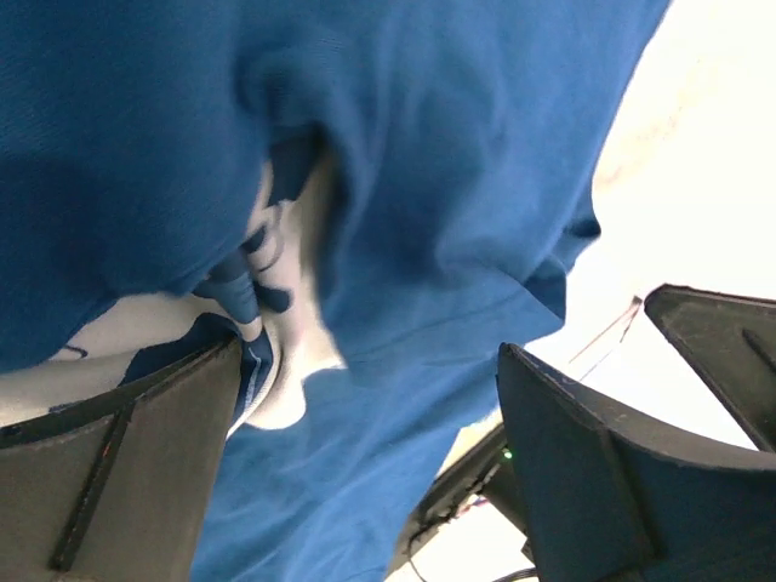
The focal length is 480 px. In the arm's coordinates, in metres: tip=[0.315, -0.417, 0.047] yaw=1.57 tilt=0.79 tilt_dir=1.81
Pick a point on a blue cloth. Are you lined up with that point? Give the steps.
Blue cloth: at (464, 114)
Where the gripper would land, going straight down: (333, 322)
Offset right in the image ≈ 0.054 m
Offset up in the image ≈ 0.057 m
Image right, in the arm's axes = (cos(yaw), sin(yaw)) = (cos(1.57), sin(1.57)) = (0.001, 1.000)
Image up, in the arm's axes = (-sin(yaw), cos(yaw)) = (-1.000, 0.001)
Move = offset right × image right + offset up × image up = 0.054 × (0.001, 1.000) + 0.057 × (-1.000, 0.001) = (-0.057, 0.054) m
New position = tip + move = (0.315, -0.417) + (-0.057, 0.054) = (0.258, -0.363) m
Length of the move = √((-0.057)² + 0.054²) = 0.079 m
Lined up (within 0.02 m)? 0.079 ≥ 0.02, so no
